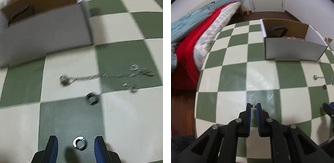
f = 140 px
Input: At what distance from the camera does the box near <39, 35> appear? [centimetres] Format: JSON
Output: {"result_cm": 18.4}
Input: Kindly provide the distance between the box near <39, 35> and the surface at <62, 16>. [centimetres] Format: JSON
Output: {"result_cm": 4.4}
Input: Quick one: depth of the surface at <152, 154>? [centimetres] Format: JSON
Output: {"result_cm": 11.2}
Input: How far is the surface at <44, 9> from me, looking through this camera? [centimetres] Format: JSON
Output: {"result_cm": 26.2}
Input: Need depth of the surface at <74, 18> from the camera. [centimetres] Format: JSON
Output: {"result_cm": 16.6}
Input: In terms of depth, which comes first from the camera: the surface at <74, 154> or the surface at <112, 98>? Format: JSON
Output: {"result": "surface at <74, 154>"}
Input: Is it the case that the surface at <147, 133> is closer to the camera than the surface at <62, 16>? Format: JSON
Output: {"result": true}
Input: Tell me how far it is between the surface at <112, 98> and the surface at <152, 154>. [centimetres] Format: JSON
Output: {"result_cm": 7.5}
